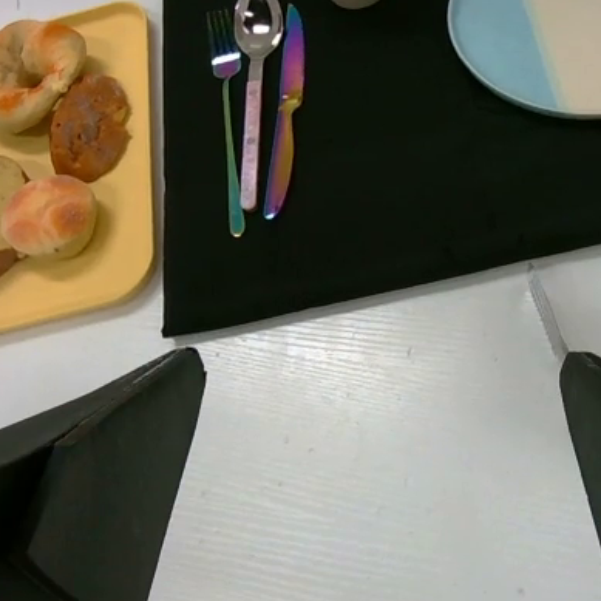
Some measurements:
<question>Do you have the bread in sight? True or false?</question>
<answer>True</answer>
